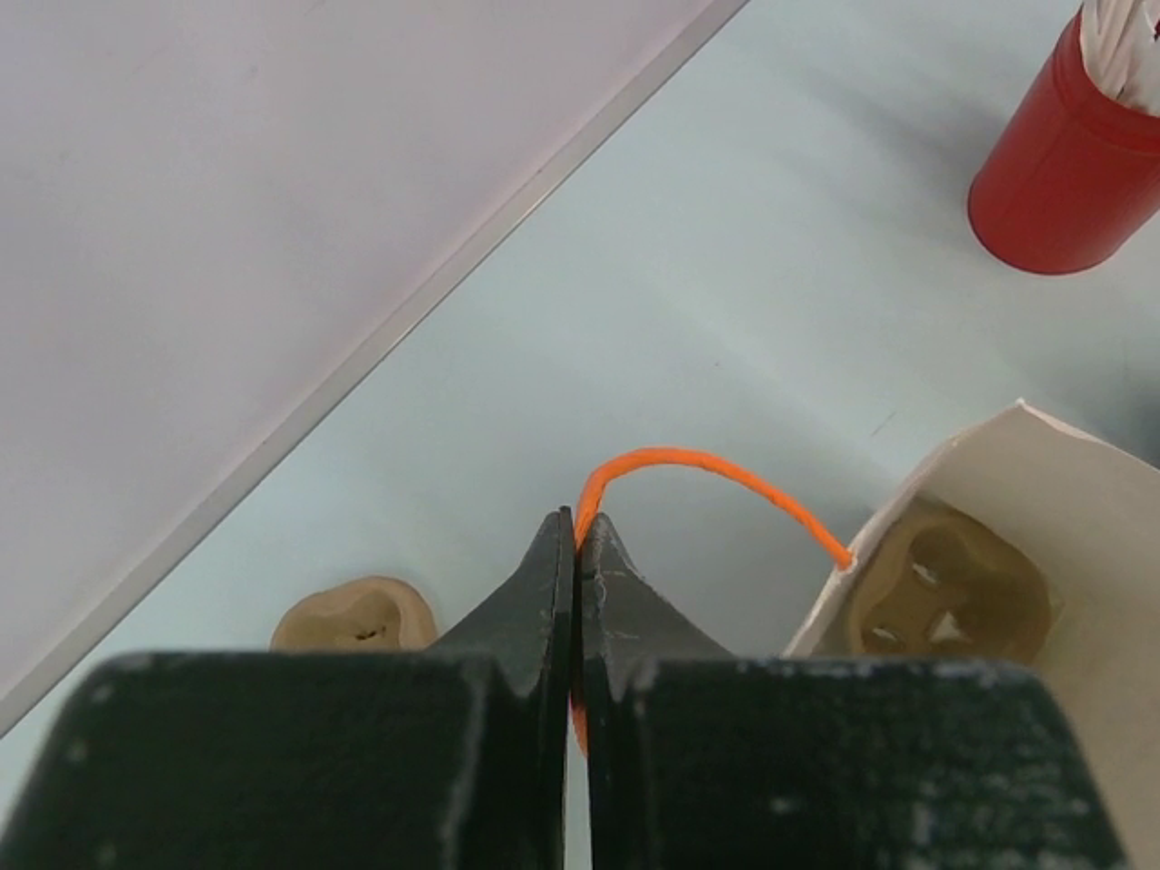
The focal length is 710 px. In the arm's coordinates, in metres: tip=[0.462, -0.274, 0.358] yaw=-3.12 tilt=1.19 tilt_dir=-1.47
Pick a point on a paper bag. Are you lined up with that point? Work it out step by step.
Paper bag: at (1064, 497)
Where the gripper would land if lowered vertically: (681, 614)
Error right in the image: about 0.152 m
Error up in the image: about 0.027 m
Image right, in the arm's axes = (cos(yaw), sin(yaw)) = (cos(-3.12), sin(-3.12)) = (-1.000, -0.022)
Image up, in the arm's axes = (-sin(yaw), cos(yaw)) = (0.022, -1.000)
Move = error right * image right + error up * image up = 0.152 * (-1.000, -0.022) + 0.027 * (0.022, -1.000) = (-0.151, -0.030) m
New position = tip + move = (0.462, -0.274) + (-0.151, -0.030) = (0.311, -0.304) m
Distance to move = sqrt((-0.151)^2 + (-0.030)^2) = 0.154 m
Lined up (within 0.02 m)? 0.154 >= 0.02, so no
